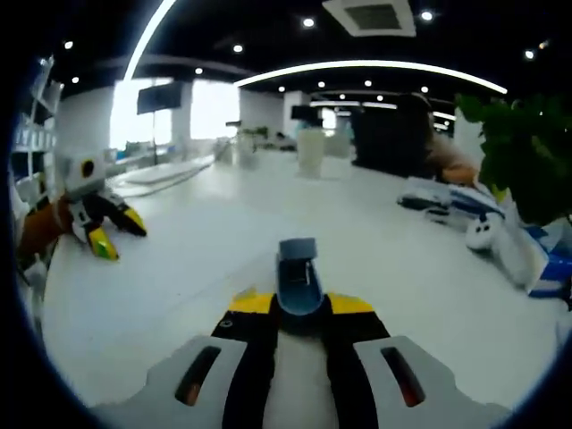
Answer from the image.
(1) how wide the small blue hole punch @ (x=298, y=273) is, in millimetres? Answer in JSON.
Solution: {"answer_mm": 25}
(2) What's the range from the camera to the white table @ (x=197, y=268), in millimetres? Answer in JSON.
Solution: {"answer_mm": 150}
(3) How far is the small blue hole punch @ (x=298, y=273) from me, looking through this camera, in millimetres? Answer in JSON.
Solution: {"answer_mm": 120}
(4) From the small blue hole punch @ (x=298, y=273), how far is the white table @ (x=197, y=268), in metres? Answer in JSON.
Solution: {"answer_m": 0.098}
